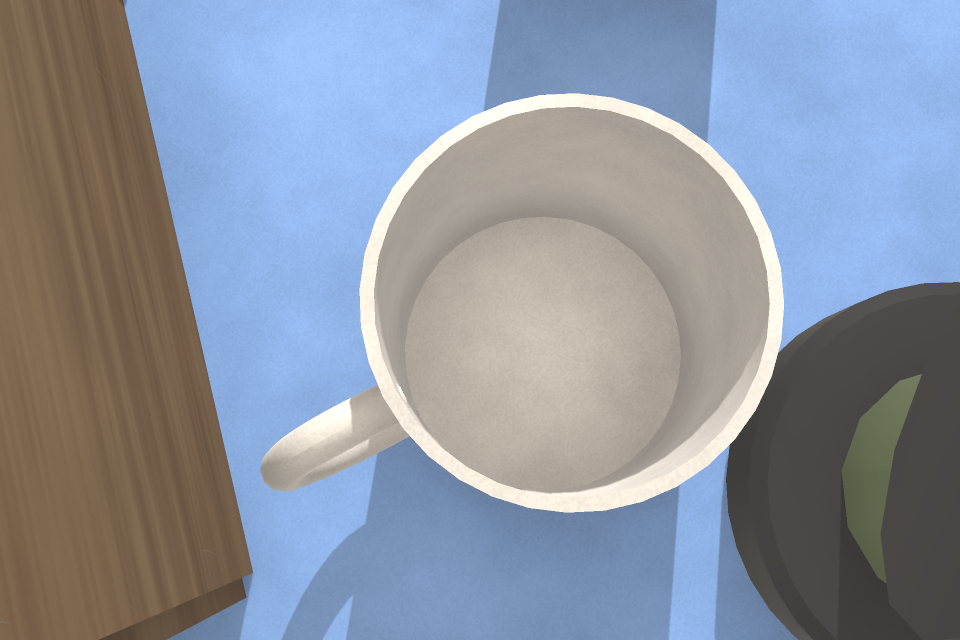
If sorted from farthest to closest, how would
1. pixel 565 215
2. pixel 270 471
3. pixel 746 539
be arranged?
pixel 565 215, pixel 746 539, pixel 270 471

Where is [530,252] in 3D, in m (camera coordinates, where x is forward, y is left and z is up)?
(0.330, -0.015, 0.020)

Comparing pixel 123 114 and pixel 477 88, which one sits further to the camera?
pixel 477 88

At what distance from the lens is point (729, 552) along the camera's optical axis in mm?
321

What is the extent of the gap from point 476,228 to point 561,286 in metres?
0.03

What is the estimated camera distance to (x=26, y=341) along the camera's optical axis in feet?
0.63

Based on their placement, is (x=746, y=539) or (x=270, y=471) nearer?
(x=270, y=471)

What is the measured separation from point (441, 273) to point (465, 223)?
0.98 inches

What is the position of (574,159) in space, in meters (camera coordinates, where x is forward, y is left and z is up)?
(0.270, -0.023, 0.040)

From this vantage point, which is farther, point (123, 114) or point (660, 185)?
point (123, 114)

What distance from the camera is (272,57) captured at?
343 mm

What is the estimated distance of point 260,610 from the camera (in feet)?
1.05

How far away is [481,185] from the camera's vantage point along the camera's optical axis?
0.28 metres

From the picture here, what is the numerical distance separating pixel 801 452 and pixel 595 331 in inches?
2.76

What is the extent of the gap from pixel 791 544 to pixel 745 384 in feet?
0.25

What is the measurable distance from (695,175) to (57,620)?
0.16m

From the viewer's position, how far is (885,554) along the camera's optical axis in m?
0.20

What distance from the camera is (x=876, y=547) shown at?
0.27 meters

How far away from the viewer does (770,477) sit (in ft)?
0.95

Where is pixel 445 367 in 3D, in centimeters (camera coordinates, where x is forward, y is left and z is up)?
(32.5, 1.0, -1.4)

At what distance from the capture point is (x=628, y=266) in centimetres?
32.9

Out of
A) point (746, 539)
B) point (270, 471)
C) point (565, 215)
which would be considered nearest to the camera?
point (270, 471)

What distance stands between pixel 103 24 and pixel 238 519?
0.484 ft
